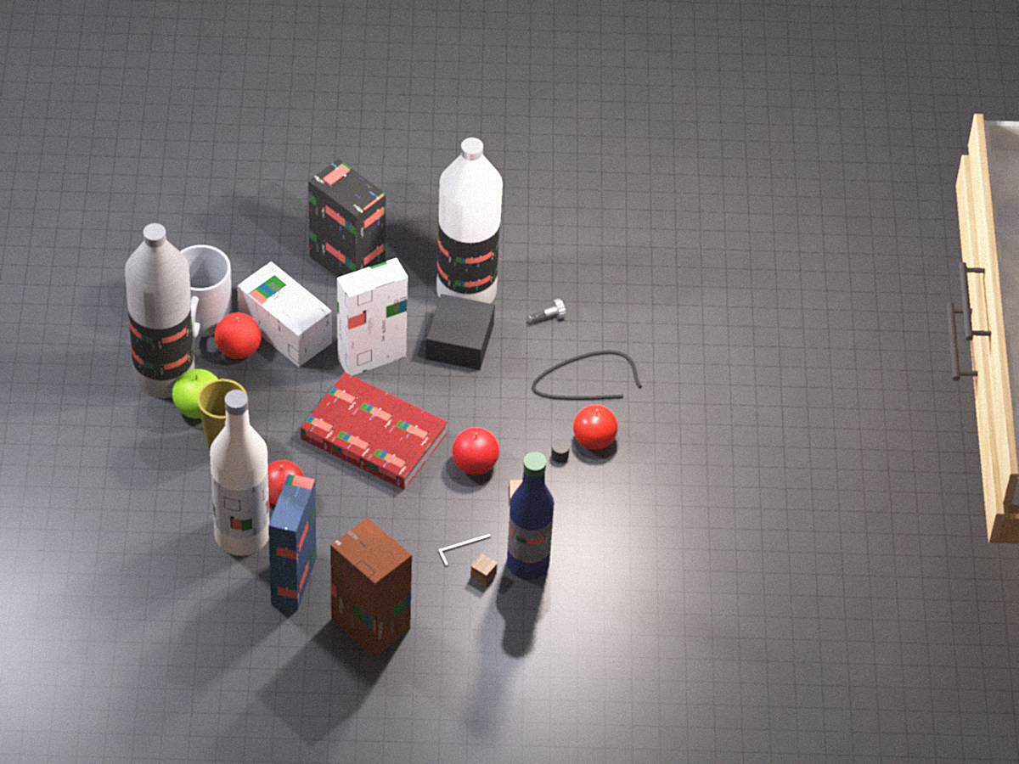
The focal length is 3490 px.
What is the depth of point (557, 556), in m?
4.837
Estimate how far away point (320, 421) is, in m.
4.935
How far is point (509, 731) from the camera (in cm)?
465.5
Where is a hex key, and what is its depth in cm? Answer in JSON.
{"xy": [458, 545], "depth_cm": 483.8}
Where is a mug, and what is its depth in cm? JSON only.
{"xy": [208, 288], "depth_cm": 498.1}
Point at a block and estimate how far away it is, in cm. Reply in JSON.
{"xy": [483, 570], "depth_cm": 478.6}
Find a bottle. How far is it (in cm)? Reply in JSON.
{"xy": [159, 313], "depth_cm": 483.9}
